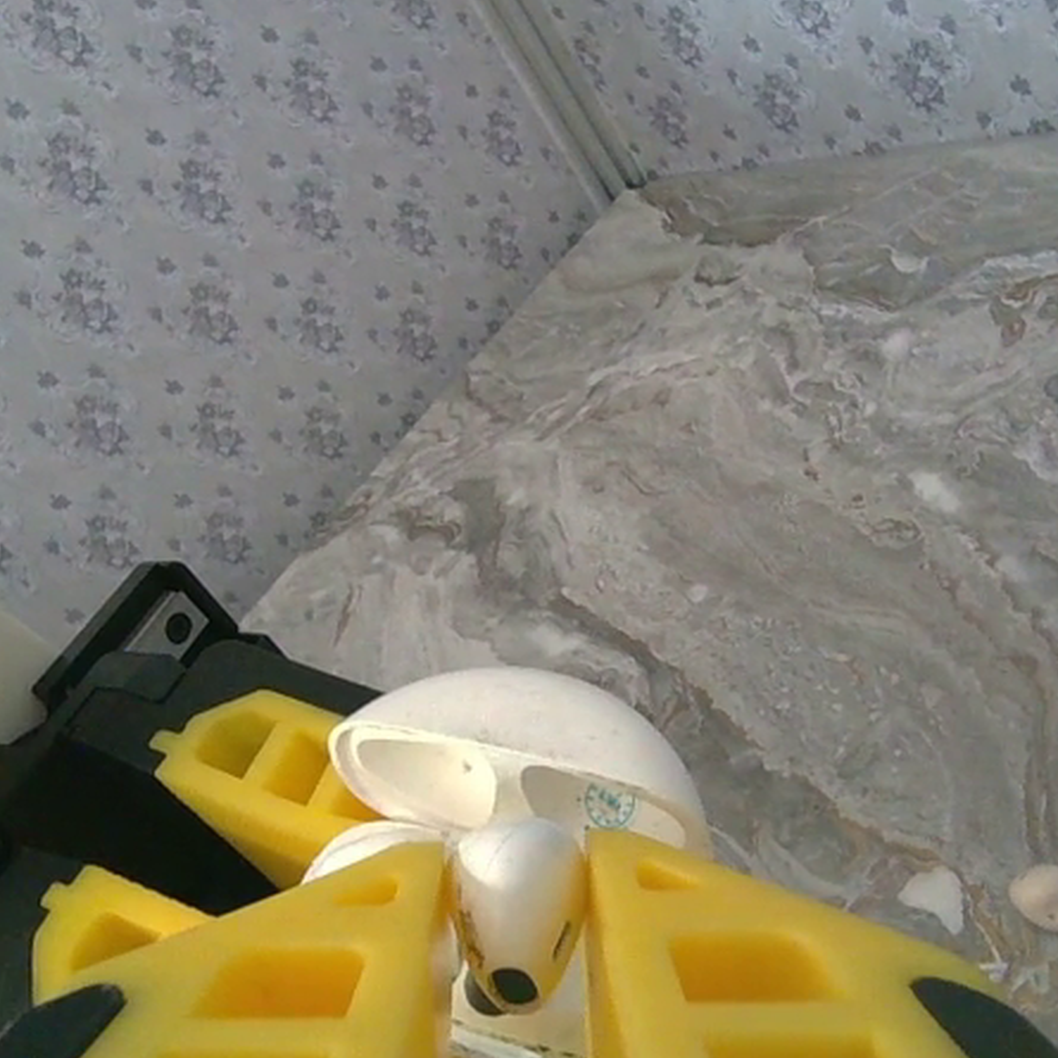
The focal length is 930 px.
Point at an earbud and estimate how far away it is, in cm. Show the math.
Pixel: (517, 871)
Opposite edges: (519, 821), (519, 1014)
Size in the image = 1014 − 821 = 193 px
Actual size ≈ 1.8 cm
Depth = focal length × actual size / size in the image = 930 × 1.8 / 193 = 8.7 cm
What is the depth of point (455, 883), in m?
0.085
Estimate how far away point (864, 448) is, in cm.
44.8
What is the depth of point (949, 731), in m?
0.331
